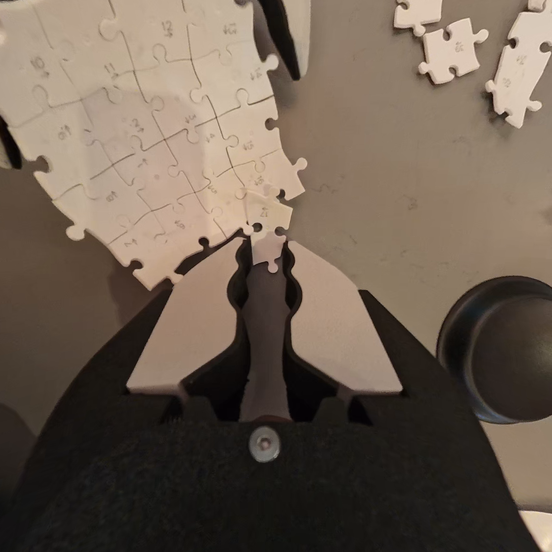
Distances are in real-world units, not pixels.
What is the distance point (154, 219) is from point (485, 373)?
7.65 inches

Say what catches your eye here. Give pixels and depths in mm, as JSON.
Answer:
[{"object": "curved puzzle shell", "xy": [146, 117], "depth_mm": 100}, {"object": "black knob", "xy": [510, 350], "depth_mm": 152}]

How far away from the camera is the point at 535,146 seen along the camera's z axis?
154 mm

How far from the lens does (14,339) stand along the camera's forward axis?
13.6 centimetres

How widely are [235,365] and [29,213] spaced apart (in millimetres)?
145

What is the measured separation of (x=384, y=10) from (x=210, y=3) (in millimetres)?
108

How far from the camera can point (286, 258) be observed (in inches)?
4.77

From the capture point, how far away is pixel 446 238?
15.6 cm

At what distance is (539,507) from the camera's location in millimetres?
180

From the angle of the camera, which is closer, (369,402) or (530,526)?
(369,402)

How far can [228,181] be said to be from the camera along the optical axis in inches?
5.10

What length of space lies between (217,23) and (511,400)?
0.772 feet

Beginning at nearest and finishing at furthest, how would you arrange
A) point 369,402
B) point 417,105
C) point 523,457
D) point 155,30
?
point 369,402
point 155,30
point 417,105
point 523,457

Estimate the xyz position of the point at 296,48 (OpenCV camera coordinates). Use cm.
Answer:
(0.9, -10.1, 11.0)

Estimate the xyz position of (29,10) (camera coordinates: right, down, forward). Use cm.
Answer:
(-6.8, -7.3, 6.6)

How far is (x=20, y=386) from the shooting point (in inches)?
5.48

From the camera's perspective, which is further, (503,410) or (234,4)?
(503,410)

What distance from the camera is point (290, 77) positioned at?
0.450 feet
